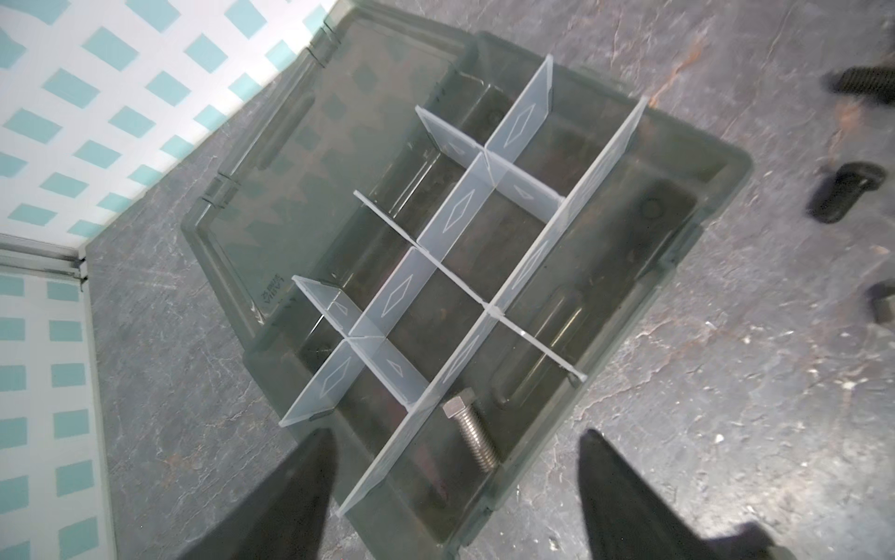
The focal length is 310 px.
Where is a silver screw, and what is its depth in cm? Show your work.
Position in the image: (458, 409)
Edges: (455, 396), (495, 467)
Apparent span = sqrt((495 - 455)**2 + (467 - 396)**2) = 81 px
Actual span ~ 5.0 cm
Distance from the camera = focal length * actual span / apparent span = 310 * 5.0 / 81 = 19.1 cm
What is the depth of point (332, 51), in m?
0.343
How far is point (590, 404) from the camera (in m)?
0.207
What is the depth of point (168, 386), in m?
0.321
